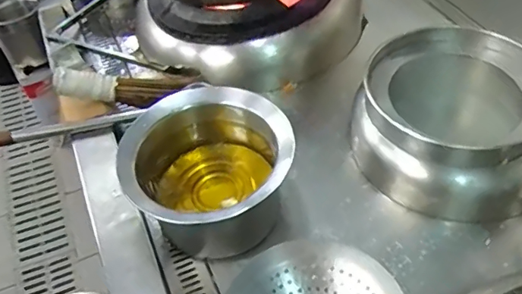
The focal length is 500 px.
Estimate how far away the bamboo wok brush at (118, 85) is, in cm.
101.0
